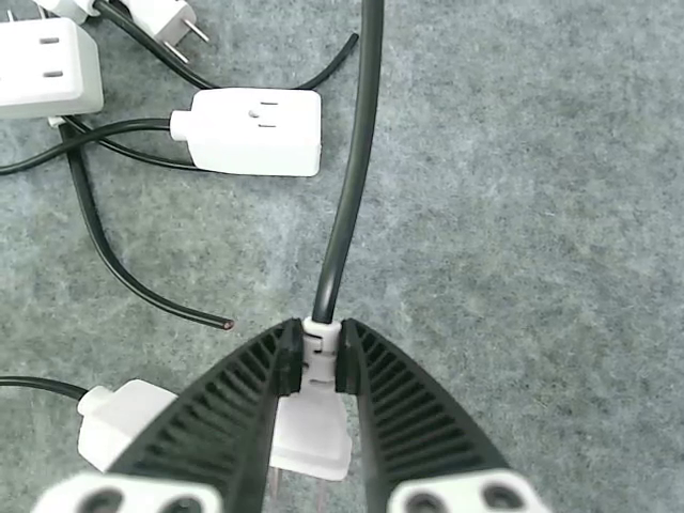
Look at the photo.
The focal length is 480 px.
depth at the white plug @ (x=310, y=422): 124 mm
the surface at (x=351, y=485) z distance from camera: 186 mm
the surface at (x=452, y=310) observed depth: 197 mm
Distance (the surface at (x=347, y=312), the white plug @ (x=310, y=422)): 75 mm
